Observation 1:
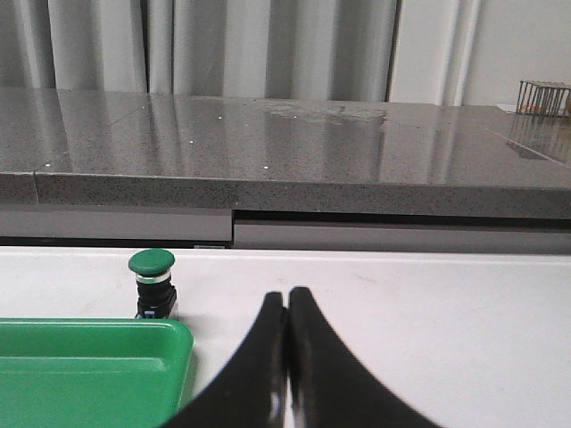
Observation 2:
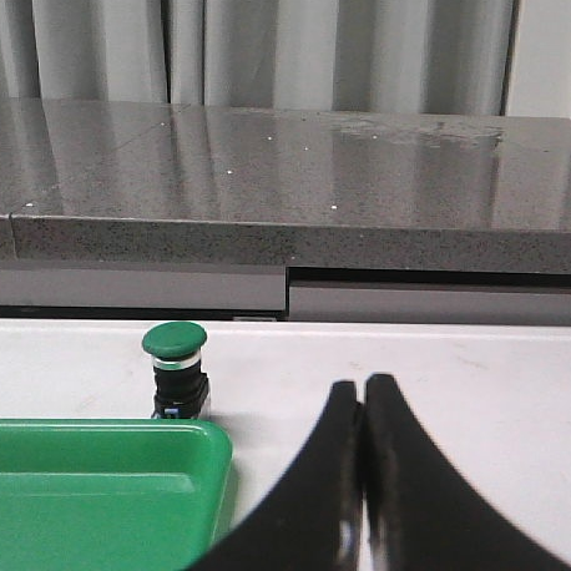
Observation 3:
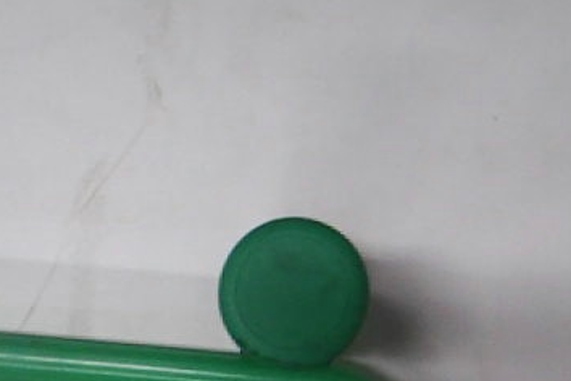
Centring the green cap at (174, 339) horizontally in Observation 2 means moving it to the right.
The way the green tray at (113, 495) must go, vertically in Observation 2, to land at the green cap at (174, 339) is up.
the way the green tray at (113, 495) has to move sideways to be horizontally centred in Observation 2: right.
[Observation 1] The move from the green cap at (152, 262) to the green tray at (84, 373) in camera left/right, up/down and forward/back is 5 cm to the left, 9 cm down and 2 cm back.
